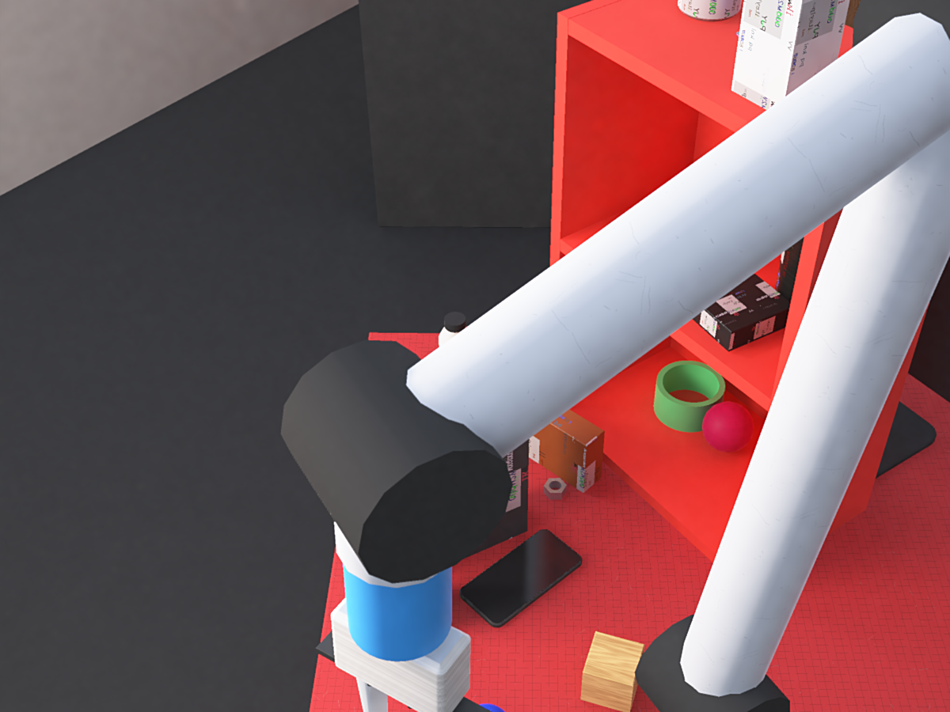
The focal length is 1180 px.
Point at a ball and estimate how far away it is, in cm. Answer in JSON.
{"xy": [727, 426], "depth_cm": 152.6}
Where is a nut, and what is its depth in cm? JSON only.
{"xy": [555, 484], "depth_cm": 154.8}
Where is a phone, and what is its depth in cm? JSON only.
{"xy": [520, 577], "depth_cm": 143.3}
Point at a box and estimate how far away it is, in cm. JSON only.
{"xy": [745, 314], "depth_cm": 128.9}
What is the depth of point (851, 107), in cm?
67.9
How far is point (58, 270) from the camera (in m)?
3.229
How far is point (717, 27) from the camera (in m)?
1.234
